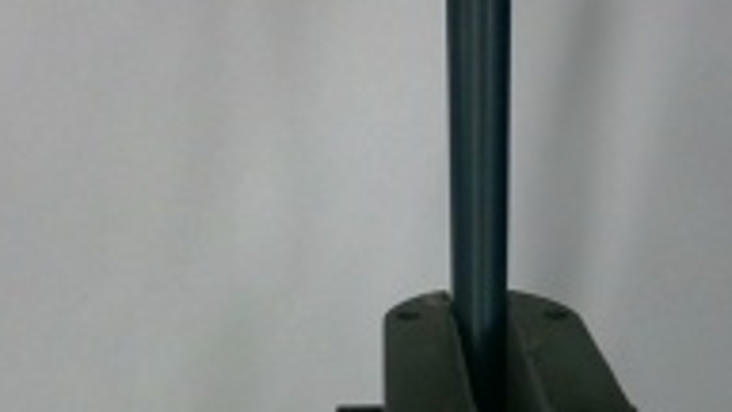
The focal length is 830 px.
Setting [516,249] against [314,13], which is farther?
[314,13]

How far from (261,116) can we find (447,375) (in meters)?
0.108

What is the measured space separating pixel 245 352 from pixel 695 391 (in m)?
0.086

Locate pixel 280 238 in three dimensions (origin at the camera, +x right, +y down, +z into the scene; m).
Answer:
(-0.017, 0.007, 0.168)

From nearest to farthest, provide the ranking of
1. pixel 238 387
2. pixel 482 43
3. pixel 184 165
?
pixel 482 43 < pixel 238 387 < pixel 184 165

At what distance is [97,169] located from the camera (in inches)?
6.96

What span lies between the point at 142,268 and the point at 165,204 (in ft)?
0.048

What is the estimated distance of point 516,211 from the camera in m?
0.170

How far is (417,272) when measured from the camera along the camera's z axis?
0.164m

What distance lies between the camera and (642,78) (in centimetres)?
18.4

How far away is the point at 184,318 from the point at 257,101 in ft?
0.167

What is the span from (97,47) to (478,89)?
12.7cm

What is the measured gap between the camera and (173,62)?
188 mm

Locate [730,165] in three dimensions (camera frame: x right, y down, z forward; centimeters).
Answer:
(7.7, -0.8, 17.3)

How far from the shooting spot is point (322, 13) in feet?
0.636

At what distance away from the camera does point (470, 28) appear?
0.286 feet

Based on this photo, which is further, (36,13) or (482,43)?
(36,13)

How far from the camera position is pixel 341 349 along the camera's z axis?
15.7 cm

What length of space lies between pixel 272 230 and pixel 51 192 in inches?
1.84

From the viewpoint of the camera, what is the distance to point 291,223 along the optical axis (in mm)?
170

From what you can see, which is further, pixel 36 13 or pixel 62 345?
pixel 36 13

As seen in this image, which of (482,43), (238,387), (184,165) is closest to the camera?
(482,43)

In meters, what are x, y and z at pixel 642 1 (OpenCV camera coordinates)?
(0.064, -0.046, 0.194)
